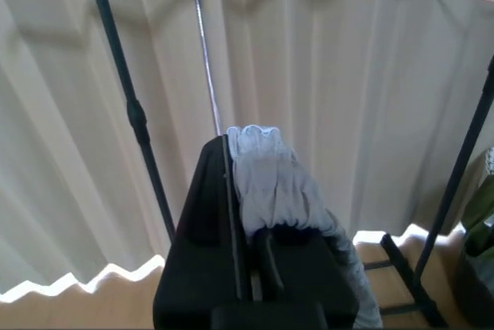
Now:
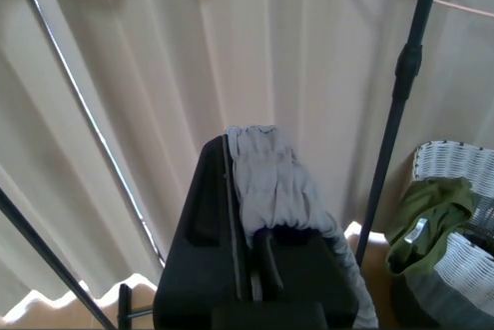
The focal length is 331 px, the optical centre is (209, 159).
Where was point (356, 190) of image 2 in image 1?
[422, 188]
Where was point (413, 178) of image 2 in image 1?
[488, 172]
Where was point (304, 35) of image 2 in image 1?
[395, 42]
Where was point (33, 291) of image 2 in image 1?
[110, 264]
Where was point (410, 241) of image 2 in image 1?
[490, 225]
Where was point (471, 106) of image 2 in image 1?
out of view
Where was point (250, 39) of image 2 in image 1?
[355, 41]
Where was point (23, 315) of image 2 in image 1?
[99, 288]
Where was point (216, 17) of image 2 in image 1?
[326, 23]
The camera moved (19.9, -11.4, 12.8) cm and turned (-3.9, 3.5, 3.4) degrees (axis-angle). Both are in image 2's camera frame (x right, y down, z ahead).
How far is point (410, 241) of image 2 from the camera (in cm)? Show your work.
In image 1: (490, 225)
Lens distortion: small
With the camera's turn undone = (490, 225) rotated by (3.9, -3.5, -3.4) degrees = (457, 184)
Parallax in y = 184 - 241 = -57 px
Pixels from centre = 184 - 159 = 25 px
Depth = (focal length · move down - pixels from centre · move ahead) / parallax = (331 · (-11.4) - 25 · 12.8) / (-57) = (-3773.4 - 320) / (-57) = -4093.4 / (-57) = 71.8 cm
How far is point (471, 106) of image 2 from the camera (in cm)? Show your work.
In image 1: out of view, so can't triangulate
Depth by eye ≈ 84.0 cm
